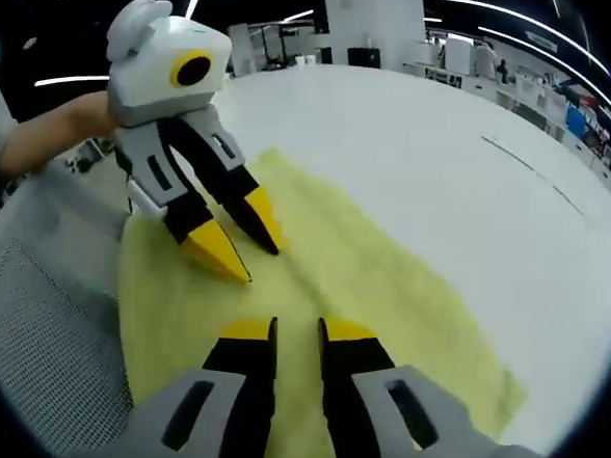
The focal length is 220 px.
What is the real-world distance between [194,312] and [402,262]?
5.87 inches

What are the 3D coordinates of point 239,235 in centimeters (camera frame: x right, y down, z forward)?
(-5.4, 0.5, 17.6)

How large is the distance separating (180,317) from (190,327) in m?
0.013

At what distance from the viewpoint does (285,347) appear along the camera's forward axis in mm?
113

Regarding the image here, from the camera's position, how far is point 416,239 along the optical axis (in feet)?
0.522

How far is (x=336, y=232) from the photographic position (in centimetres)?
17.1

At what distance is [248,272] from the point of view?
14.5cm

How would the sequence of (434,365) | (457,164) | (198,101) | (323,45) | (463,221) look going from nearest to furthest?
(434,365)
(198,101)
(463,221)
(457,164)
(323,45)

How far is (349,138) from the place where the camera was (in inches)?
11.50

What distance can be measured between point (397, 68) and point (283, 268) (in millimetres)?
2943

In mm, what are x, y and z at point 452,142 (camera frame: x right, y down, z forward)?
(233, -133, 271)

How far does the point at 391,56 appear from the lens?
188.8 centimetres

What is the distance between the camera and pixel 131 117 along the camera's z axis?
8.9 cm

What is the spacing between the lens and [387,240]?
16.0 cm

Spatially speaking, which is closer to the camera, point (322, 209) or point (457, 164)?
point (322, 209)

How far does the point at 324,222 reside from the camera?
0.179m

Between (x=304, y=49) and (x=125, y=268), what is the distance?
246.59 inches

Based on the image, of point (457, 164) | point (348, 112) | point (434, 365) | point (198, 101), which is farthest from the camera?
point (348, 112)

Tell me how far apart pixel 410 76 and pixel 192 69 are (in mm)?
1066

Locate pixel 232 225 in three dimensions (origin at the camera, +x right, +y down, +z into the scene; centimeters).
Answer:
(-6.3, -0.2, 18.4)

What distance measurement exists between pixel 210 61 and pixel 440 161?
10.58 inches

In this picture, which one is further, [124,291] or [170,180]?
[124,291]

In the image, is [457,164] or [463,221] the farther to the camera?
[457,164]
